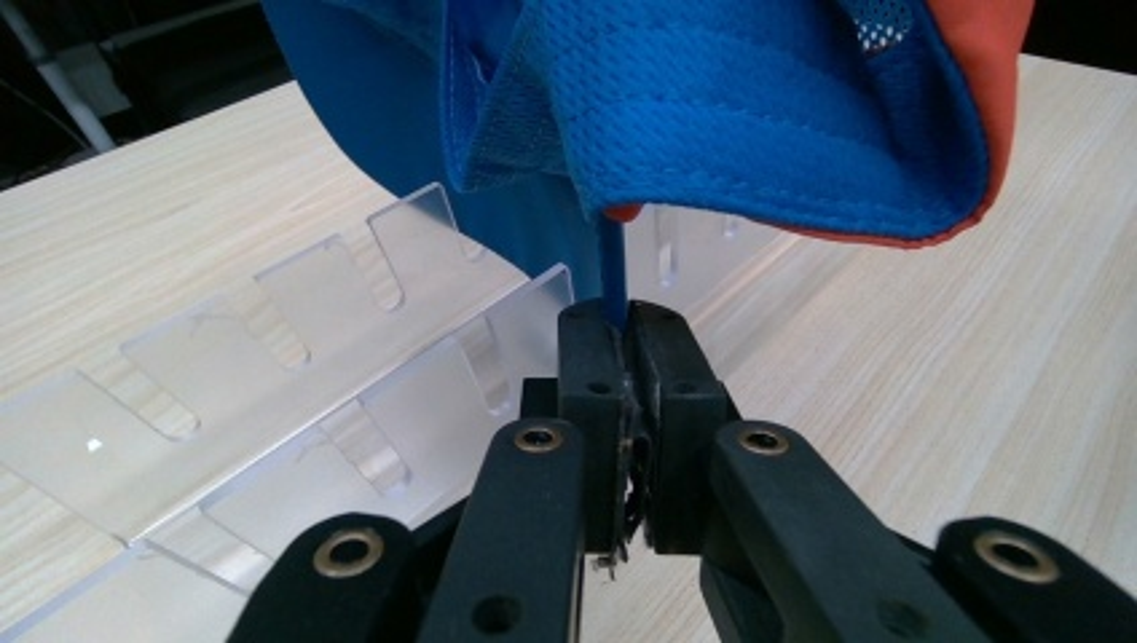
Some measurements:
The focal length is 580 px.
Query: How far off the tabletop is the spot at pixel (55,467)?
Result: It's 41 millimetres up.
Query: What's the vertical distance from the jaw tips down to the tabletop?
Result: The drop is 89 millimetres.
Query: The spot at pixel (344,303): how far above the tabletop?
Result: It's 42 millimetres up.
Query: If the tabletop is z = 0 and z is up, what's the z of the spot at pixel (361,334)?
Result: It's 26 millimetres up.
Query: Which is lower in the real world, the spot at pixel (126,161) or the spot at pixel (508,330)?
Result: The spot at pixel (126,161) is lower.
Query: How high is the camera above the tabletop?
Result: The camera is at 175 millimetres.
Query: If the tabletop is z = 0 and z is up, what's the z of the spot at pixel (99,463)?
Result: Its height is 35 millimetres.
